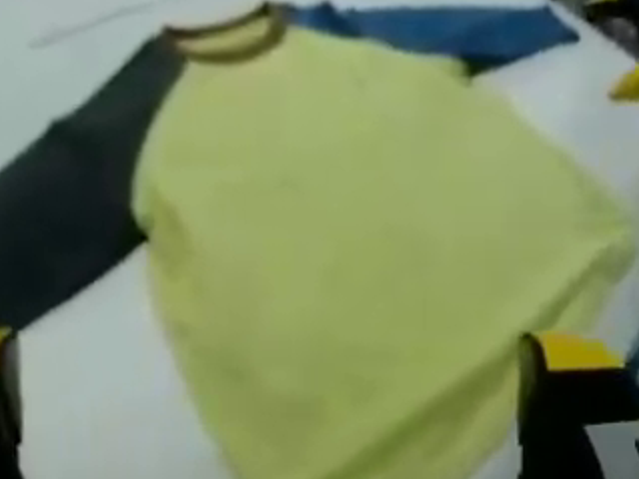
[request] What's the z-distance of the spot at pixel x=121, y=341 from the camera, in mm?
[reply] 224 millimeters
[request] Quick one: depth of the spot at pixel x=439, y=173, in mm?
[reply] 316 millimeters
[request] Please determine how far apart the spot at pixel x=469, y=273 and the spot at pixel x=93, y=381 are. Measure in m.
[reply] 0.241 meters
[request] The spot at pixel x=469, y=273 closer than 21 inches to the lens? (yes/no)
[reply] yes
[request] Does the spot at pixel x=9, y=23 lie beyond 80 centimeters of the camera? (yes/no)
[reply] no
